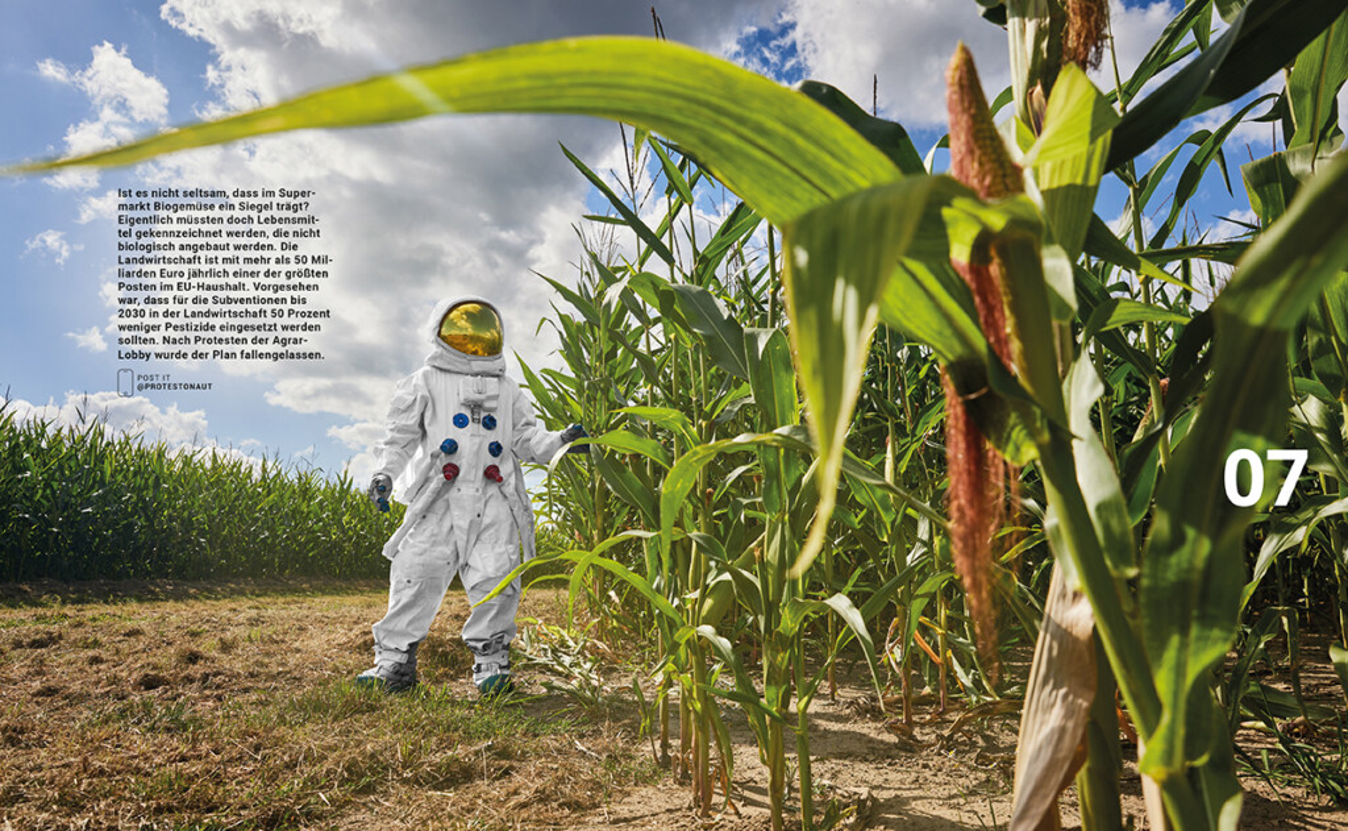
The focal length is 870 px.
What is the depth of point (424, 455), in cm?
389.5
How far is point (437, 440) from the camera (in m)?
3.895
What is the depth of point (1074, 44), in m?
0.866
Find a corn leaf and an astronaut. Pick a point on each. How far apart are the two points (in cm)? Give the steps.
Corn leaf: pixel (591, 84), depth ≈ 51.2 cm
Astronaut: pixel (458, 495), depth ≈ 381.3 cm
Gap in the image plane ≈ 105.0 cm
Depth gap = 381.3 - 51.2 = 330.1 cm
Straight-line distance = √(gap in the image plane² + depth gap²) = √(105.0² + 330.1²) = 346.4 cm
